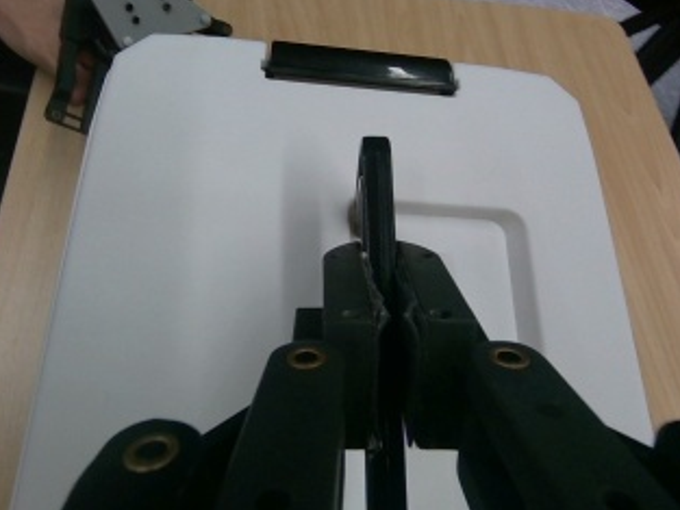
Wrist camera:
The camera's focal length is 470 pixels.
Q: how far between the point at x=670, y=415 and the point at x=431, y=404
In centimetres, please. Just the number.
A: 36.4
Q: Is the point at x=16, y=74 nearer to the point the photo was taken from than the point at x=670, y=415? Yes or no?
A: no
Q: Tell me if the point at x=439, y=417 is farther away than the point at x=622, y=189. Yes or no?
A: no
Q: depth of the point at x=670, y=396
In centimetres, please. Just the number.
A: 35.5
Q: Measure the straight-line distance from the point at x=439, y=417 to the point at x=622, y=189. In centimetres, please. Just the number.
A: 43.4
Q: How far is the point at x=137, y=181 from where the picture was taken, in centimetres? Just the number.
A: 16.6
